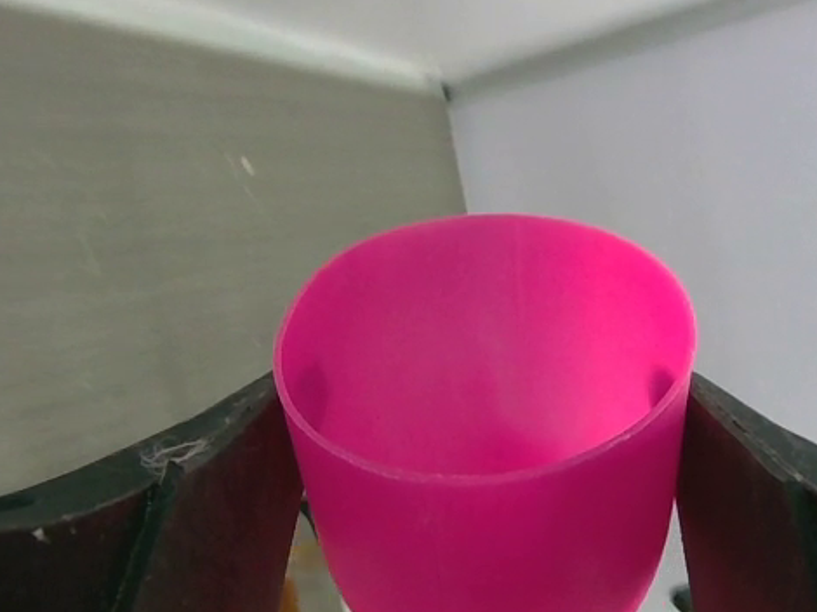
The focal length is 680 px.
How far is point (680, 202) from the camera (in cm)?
88.8
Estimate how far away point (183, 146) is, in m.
0.560
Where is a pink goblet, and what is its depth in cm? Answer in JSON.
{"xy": [485, 369], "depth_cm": 17.3}
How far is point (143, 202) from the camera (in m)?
0.522
